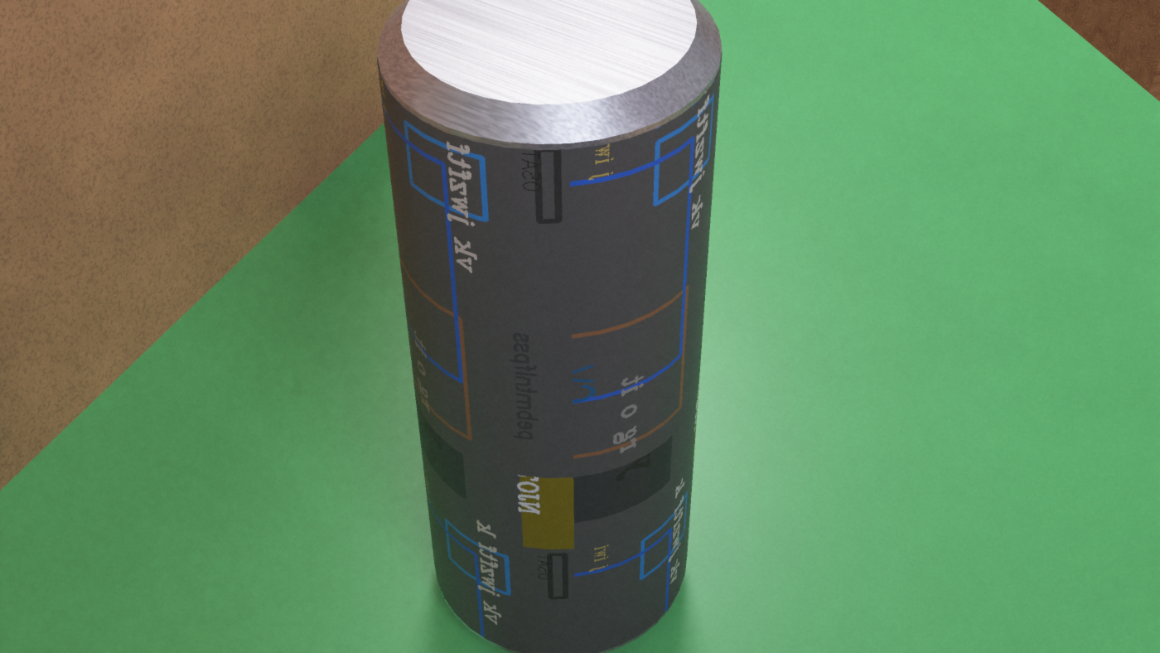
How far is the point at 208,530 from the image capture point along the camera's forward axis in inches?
12.98

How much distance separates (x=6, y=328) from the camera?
323mm

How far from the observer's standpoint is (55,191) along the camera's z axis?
32.4cm

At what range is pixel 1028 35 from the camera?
473 millimetres

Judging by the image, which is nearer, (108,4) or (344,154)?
(108,4)

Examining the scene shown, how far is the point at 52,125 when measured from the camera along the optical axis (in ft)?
1.039

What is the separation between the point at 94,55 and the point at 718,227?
166mm

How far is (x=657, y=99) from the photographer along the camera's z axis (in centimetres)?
21.8

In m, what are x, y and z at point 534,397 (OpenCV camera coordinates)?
(-0.007, 0.012, 0.249)

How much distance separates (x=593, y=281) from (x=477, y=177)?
2.6cm

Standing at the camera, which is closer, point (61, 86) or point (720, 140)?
point (61, 86)

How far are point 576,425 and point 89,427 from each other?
150 millimetres

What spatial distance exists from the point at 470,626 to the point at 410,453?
55 mm

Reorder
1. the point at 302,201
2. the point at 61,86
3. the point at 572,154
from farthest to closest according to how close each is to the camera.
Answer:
the point at 302,201
the point at 61,86
the point at 572,154

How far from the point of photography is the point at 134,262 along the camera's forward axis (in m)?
0.356

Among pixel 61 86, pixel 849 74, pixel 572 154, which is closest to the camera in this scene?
pixel 572 154

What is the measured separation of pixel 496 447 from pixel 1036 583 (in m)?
0.129

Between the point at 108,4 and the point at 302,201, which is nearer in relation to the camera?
the point at 108,4

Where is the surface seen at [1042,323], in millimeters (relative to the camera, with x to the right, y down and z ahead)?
(115, -1, 377)

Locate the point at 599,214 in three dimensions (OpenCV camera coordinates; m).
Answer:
(0.003, -0.017, 0.224)

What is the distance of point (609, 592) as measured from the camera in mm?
288

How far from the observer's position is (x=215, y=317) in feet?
1.246

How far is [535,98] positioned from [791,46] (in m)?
0.269
